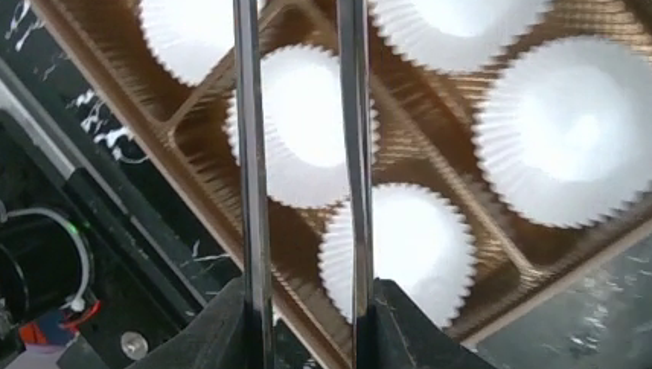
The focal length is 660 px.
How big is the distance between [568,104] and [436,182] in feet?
0.210

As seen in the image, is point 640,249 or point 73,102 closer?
point 640,249

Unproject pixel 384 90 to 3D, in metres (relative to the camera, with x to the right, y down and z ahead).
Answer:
(0.025, -0.040, 0.287)

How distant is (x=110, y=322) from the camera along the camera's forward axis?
1.393ft

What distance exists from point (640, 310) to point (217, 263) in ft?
0.735

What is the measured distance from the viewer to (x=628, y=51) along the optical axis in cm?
24.7

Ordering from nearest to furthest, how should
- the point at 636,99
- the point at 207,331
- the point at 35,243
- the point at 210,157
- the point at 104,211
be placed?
the point at 207,331 → the point at 636,99 → the point at 210,157 → the point at 35,243 → the point at 104,211

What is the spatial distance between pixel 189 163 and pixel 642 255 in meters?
0.210

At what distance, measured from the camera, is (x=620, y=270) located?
29.6 centimetres

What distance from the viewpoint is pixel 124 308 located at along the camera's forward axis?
1.367ft

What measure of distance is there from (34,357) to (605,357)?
38.1 cm

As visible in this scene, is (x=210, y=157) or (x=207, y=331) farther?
(x=210, y=157)

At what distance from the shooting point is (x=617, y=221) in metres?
0.254

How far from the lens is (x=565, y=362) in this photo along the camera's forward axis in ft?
1.035

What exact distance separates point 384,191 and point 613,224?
9.6 centimetres

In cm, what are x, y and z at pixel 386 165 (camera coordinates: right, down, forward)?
(2.7, -0.8, 30.0)

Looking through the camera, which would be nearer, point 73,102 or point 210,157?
point 210,157

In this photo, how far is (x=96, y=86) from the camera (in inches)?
12.20

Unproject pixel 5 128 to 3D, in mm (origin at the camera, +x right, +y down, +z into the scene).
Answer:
(-203, -35, 416)

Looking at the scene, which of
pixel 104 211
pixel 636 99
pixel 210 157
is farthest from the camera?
pixel 104 211

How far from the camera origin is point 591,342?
30.8 centimetres

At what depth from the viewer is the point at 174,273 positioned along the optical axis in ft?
1.316
